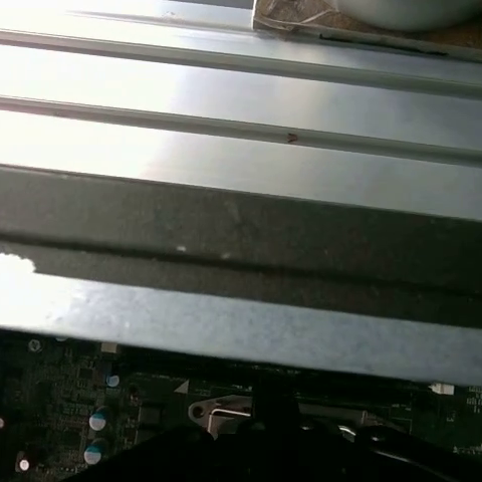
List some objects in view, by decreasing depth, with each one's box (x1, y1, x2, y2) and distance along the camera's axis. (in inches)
white round object: [106, 375, 119, 388], 7.1 in
white round object: [88, 412, 106, 432], 7.1 in
white round object: [83, 445, 102, 465], 7.0 in

